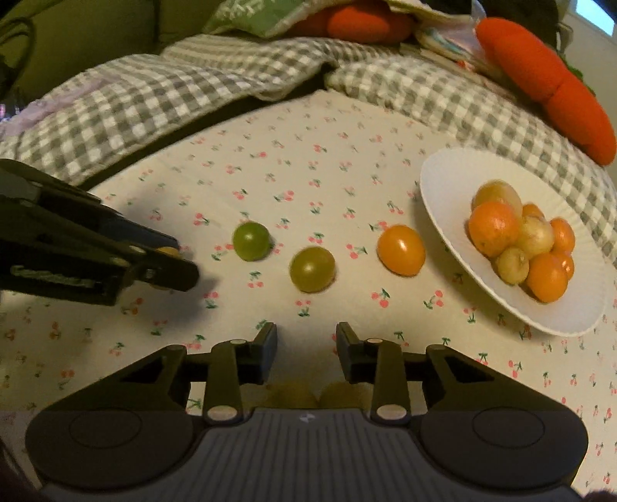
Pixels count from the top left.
Distance of the green fruit at (250, 240) from the lens?
Answer: 190 mm
What's the depth of pixel (158, 111) in this frame?
Answer: 280 mm
How long would a straight line from the green fruit at (250, 240) to pixel (225, 218) be?
Answer: 51 mm
Depth-wise, which is further back, pixel (331, 75) or pixel (110, 398)?
Answer: Pixel (331, 75)
What's the 3D distance pixel (445, 457) to pixel (290, 230)?
Answer: 195 mm
Report the point-to-point distance between pixel (158, 111) and pixel (331, 75).
Answer: 275 mm
